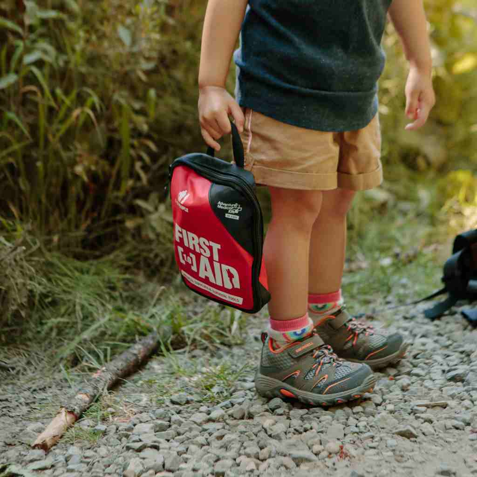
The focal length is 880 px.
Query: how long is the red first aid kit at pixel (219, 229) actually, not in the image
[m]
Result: about 0.220m
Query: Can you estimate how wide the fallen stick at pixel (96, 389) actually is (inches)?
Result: about 1.1in
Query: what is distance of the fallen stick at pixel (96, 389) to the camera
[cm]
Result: about 135.6cm
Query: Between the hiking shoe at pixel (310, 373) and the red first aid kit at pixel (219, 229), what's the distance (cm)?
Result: about 26.8cm
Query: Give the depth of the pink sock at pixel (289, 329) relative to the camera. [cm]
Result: about 131.7cm
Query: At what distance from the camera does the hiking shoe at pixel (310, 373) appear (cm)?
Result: about 131.2cm
